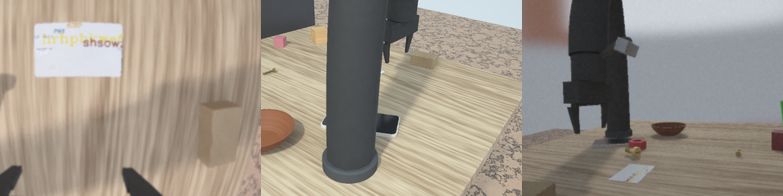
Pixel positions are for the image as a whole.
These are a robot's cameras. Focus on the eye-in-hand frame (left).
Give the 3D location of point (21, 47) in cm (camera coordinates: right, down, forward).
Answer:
(-10.4, -5.4, 18.8)

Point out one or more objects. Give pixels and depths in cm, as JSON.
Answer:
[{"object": "box", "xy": [218, 132], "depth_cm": 22.2}, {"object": "card", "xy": [77, 49], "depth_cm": 20.1}]

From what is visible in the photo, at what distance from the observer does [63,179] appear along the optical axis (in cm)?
22.3

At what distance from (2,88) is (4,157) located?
79 millimetres

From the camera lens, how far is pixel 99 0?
0.650 feet

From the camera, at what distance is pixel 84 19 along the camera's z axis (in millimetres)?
198

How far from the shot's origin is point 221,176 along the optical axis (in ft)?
0.907

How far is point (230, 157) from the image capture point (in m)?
0.234

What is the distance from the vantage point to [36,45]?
0.191 m

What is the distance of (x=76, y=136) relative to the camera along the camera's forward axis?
21.7cm

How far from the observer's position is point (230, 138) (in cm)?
22.8

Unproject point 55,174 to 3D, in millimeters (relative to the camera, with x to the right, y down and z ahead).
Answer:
(-85, 86, 219)
